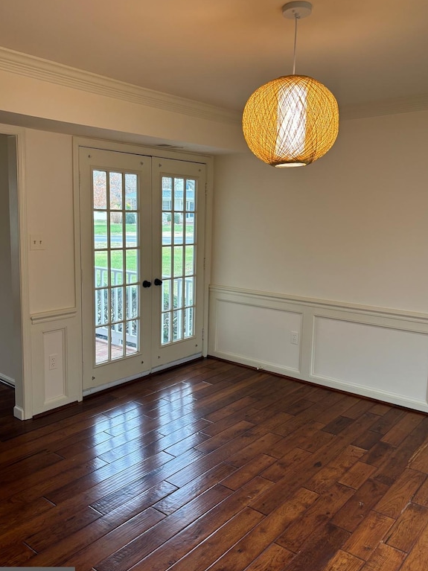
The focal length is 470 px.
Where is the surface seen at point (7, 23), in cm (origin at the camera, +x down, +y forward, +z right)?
(-131, 232, -103)

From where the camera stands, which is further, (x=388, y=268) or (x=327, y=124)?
(x=388, y=268)

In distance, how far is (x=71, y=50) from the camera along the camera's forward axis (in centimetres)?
268

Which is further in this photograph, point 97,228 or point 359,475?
point 97,228

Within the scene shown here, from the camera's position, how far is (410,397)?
397 centimetres

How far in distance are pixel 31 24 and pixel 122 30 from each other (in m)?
0.45

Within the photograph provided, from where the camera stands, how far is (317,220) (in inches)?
172

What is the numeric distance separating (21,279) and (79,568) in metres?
2.05

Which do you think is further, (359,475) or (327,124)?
(359,475)

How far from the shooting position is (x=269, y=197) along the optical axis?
184 inches

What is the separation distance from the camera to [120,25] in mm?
2332

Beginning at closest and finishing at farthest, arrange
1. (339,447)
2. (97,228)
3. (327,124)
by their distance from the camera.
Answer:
(327,124) → (339,447) → (97,228)

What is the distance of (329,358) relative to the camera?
442 cm

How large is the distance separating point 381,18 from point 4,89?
2136mm

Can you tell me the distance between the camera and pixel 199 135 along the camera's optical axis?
4.13 m

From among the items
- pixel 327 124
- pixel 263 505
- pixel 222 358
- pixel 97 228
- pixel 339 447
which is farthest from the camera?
pixel 222 358

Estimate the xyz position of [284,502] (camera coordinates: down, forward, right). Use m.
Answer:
(1.24, 2.67, 0.40)

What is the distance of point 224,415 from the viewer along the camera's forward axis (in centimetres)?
378

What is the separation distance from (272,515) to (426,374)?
2021 mm

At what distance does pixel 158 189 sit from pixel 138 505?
111 inches

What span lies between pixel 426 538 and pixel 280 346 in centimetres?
248

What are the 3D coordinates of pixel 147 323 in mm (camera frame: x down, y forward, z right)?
(370, 4555, -646)

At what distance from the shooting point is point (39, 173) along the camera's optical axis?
3475mm
